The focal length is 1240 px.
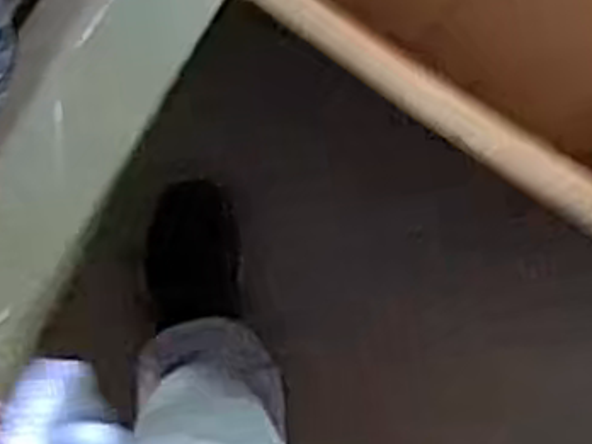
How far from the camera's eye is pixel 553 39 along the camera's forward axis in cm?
118.4

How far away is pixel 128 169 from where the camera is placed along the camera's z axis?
119.1 cm

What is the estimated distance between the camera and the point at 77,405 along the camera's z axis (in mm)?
474

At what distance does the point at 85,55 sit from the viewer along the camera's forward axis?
3.940 ft

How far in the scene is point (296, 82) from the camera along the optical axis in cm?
111.1

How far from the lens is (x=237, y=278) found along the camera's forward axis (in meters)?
1.159

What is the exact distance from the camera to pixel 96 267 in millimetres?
1204

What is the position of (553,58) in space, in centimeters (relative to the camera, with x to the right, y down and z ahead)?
(22.9, -14.9, 118.8)

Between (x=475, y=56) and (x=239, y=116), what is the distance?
0.743 feet

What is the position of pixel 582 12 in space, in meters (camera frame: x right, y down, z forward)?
(0.252, -0.188, 1.176)

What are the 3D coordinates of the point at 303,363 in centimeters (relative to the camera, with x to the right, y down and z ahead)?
(0.4, 12.6, 112.6)

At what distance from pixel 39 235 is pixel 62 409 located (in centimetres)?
75.9

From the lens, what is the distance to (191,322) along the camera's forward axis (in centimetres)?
112.1

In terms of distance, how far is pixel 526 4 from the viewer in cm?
117.3
